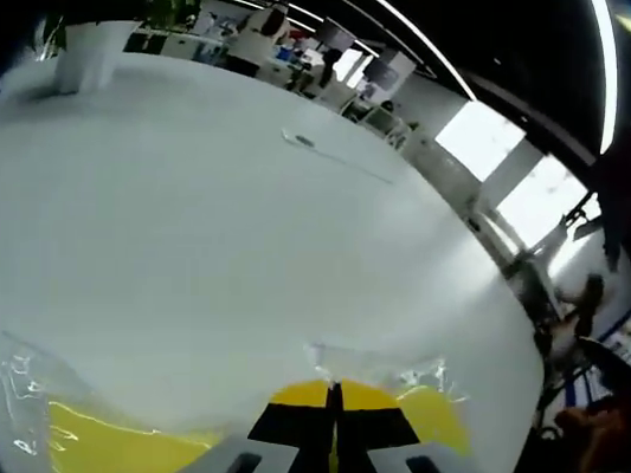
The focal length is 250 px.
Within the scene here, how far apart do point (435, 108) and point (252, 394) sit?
6234 mm

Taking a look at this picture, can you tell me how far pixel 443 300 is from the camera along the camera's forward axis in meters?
0.292

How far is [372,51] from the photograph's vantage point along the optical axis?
17.272 ft

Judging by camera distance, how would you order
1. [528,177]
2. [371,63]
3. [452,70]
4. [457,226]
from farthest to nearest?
[452,70], [528,177], [371,63], [457,226]

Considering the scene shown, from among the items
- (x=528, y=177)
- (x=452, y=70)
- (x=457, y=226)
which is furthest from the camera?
(x=452, y=70)

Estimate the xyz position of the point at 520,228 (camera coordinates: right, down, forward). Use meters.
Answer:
(3.578, -0.252, 3.346)

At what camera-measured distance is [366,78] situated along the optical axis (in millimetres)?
3098

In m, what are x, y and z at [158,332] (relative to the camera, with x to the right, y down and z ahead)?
(-0.085, 0.048, 0.107)

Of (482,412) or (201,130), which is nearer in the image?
(482,412)

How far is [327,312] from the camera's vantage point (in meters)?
0.180

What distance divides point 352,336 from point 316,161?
30.3 cm

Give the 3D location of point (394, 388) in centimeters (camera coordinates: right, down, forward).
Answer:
(5.8, 11.2, 15.5)

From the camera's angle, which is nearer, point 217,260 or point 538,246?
point 217,260

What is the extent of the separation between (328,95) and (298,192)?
268.8 cm

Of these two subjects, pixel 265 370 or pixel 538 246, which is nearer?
pixel 265 370

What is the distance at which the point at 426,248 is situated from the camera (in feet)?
1.267

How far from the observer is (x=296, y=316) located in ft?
0.541

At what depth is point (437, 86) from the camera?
4.732 m

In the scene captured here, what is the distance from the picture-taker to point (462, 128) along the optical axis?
14.310 ft

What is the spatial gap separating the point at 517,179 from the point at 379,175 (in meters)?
4.688

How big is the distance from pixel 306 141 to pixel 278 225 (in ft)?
0.945

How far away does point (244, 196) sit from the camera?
0.232m

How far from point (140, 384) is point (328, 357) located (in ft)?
0.386
